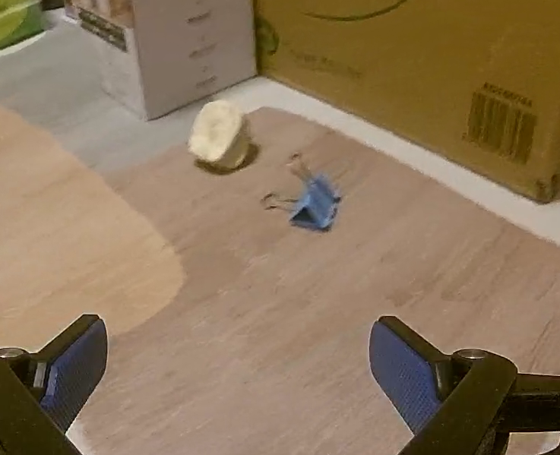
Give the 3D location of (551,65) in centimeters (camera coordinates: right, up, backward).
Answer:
(18.3, 10.5, -34.0)

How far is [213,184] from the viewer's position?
1.426 feet

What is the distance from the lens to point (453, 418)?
76mm

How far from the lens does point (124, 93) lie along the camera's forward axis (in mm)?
515

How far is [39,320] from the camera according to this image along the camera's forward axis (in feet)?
1.098

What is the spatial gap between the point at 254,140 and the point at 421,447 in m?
0.423

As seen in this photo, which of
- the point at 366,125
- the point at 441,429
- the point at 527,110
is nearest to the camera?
the point at 441,429

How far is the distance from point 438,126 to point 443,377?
37.3 centimetres

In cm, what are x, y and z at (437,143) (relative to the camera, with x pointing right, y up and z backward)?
(12.9, 6.7, -44.9)

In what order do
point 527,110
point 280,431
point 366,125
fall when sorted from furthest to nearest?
point 366,125
point 527,110
point 280,431

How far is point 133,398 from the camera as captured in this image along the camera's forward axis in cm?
29.6

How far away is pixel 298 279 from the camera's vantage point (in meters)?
0.361

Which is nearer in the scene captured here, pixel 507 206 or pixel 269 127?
pixel 507 206

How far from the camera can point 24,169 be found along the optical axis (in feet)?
1.498

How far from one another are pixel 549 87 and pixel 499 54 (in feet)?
0.140

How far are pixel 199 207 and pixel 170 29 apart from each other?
0.564ft

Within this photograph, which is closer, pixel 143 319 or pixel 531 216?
pixel 143 319

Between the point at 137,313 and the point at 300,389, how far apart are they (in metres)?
0.112

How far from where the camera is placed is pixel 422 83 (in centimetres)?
42.8

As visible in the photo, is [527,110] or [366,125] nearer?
[527,110]

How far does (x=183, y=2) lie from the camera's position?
0.465m

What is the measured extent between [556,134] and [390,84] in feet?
0.479

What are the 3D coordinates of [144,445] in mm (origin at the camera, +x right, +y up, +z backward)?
(-68, -114, -274)
